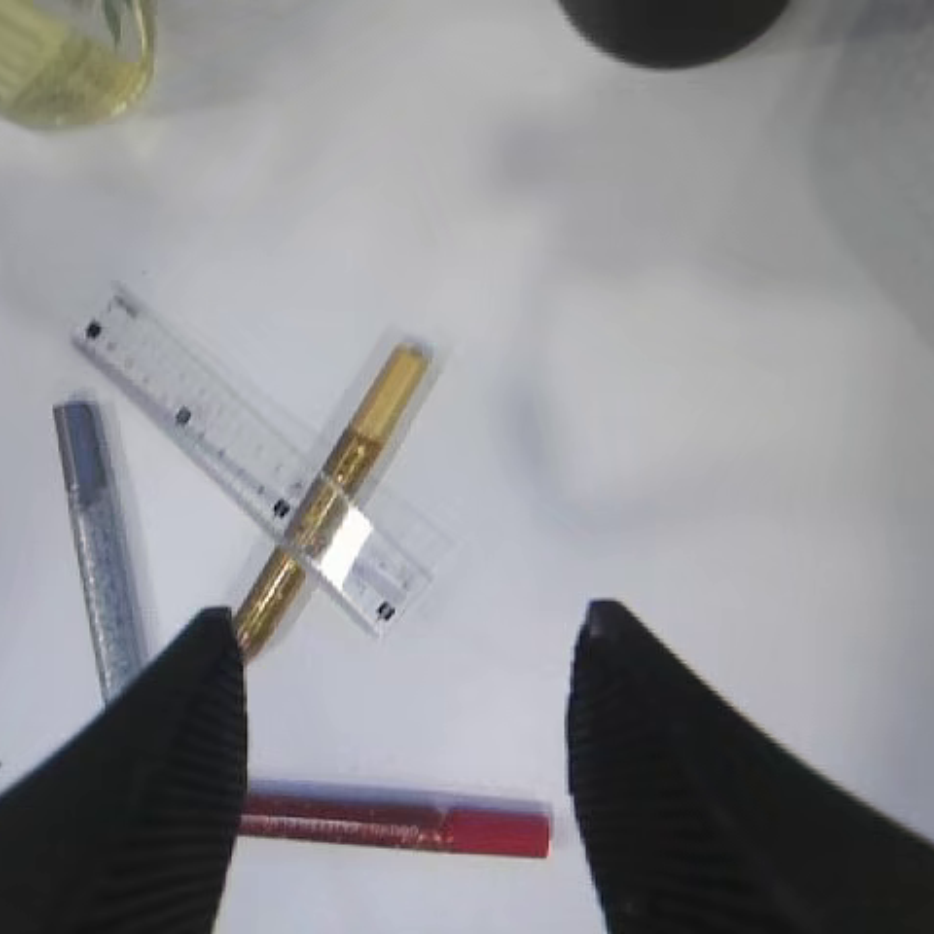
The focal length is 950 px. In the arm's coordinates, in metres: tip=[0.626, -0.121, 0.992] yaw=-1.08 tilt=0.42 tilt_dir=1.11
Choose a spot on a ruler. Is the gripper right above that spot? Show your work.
Ruler: pixel (360, 563)
Spot straight below the gripper: (543, 455)
Error right in the picture ≈ -0.061 m
Error up in the picture ≈ -0.039 m
Picture right, in the arm's axes = (cos(yaw), sin(yaw)) = (cos(-1.08), sin(-1.08)) = (0.471, -0.882)
Picture up, in the arm's axes = (-sin(yaw), cos(yaw)) = (0.882, 0.471)
Move = error right × picture right + error up × picture up = -0.061 × (0.471, -0.882) + (-0.039) × (0.882, 0.471) = (-0.063, 0.035) m
Target = tip + move = (0.626, -0.121) + (-0.063, 0.035) = (0.563, -0.086) m
Distance to move = √((-0.063)² + 0.035²) = 0.072 m
Lined up (within 0.02 m)? 0.072 ≥ 0.02, so no
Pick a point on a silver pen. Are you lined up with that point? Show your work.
Silver pen: pixel (98, 524)
Spot straight below the gripper: (543, 455)
Error right in the picture ≈ -0.157 m
Error up in the picture ≈ -0.026 m
Picture right, in the arm's axes = (cos(yaw), sin(yaw)) = (cos(-1.08), sin(-1.08)) = (0.471, -0.882)
Picture up, in the arm's axes = (-sin(yaw), cos(yaw)) = (0.882, 0.471)
Move = error right × picture right + error up × picture up = -0.157 × (0.471, -0.882) + (-0.026) × (0.882, 0.471) = (-0.097, 0.126) m
Target = tip + move = (0.626, -0.121) + (-0.097, 0.126) = (0.529, 0.005) m
Distance to move = √((-0.097)² + 0.126²) = 0.159 m
Lined up (within 0.02 m)? 0.159 ≥ 0.02, so no
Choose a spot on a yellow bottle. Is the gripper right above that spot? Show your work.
Yellow bottle: pixel (45, 63)
Spot straight below the gripper: (543, 455)
Error right in the picture ≈ -0.153 m
Error up in the picture ≈ 0.125 m
Picture right, in the arm's axes = (cos(yaw), sin(yaw)) = (cos(-1.08), sin(-1.08)) = (0.471, -0.882)
Picture up, in the arm's axes = (-sin(yaw), cos(yaw)) = (0.882, 0.471)
Move = error right × picture right + error up × picture up = -0.153 × (0.471, -0.882) + 0.125 × (0.882, 0.471) = (0.038, 0.194) m
Target = tip + move = (0.626, -0.121) + (0.038, 0.194) = (0.664, 0.073) m
Distance to move = √(0.038² + 0.194²) = 0.198 m
Lined up (within 0.02 m)? 0.198 ≥ 0.02, so no
